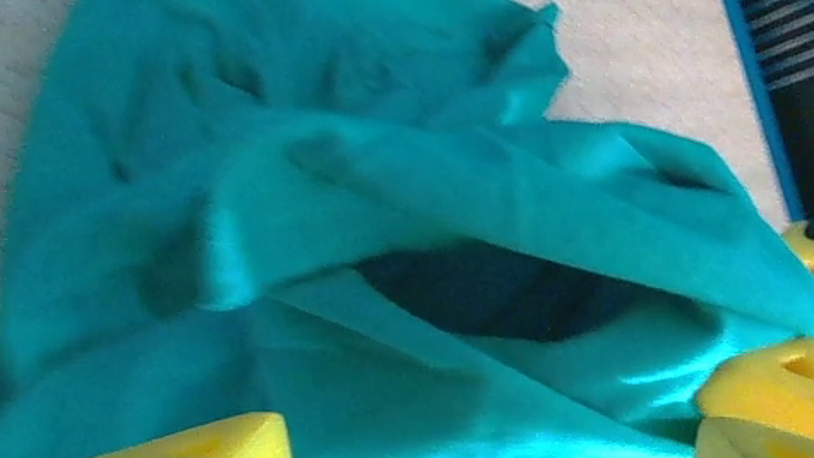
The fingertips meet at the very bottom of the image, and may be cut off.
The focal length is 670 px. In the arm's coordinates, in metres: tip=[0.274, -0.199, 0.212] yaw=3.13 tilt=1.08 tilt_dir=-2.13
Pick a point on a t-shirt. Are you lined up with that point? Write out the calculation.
T-shirt: pixel (362, 223)
Going straight down, the gripper lands at: (90, 457)
Gap right in the image ≈ -0.004 m
Gap up in the image ≈ 0.040 m
Image right, in the arm's axes = (cos(yaw), sin(yaw)) = (cos(3.13), sin(3.13)) = (-1.000, 0.012)
Image up, in the arm's axes = (-sin(yaw), cos(yaw)) = (-0.012, -1.000)
Move = gap right × image right + gap up × image up = -0.004 × (-1.000, 0.012) + 0.040 × (-0.012, -1.000) = (0.004, -0.040) m
Goal = tip + move = (0.274, -0.199) + (0.004, -0.040) = (0.278, -0.239) m
Length of the move = √(0.004² + (-0.040)²) = 0.040 m
Lined up (within 0.02 m)? 0.040 ≥ 0.02, so no
